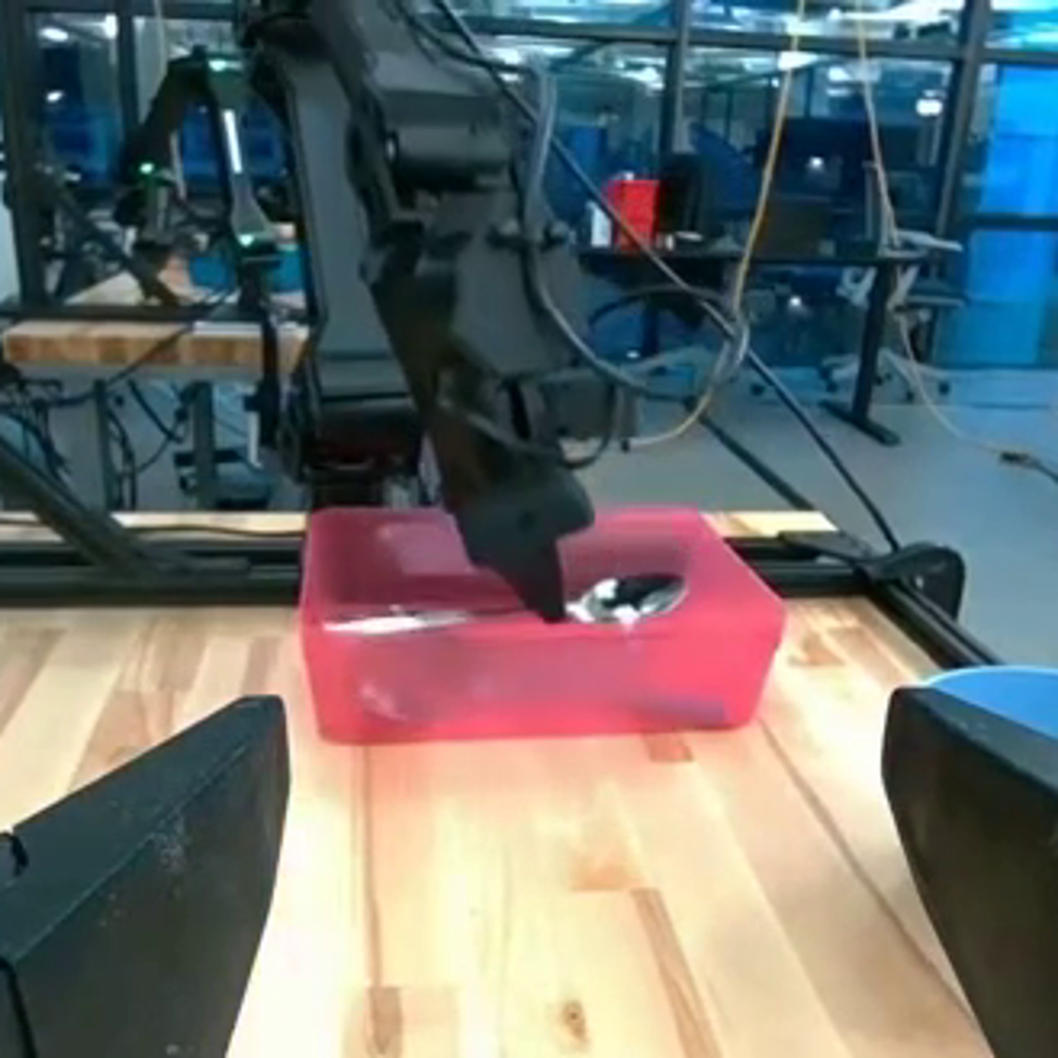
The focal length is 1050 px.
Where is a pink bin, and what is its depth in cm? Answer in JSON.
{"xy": [506, 676], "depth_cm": 53.0}
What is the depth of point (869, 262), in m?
4.194
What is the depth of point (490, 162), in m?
0.488
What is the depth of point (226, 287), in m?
1.817
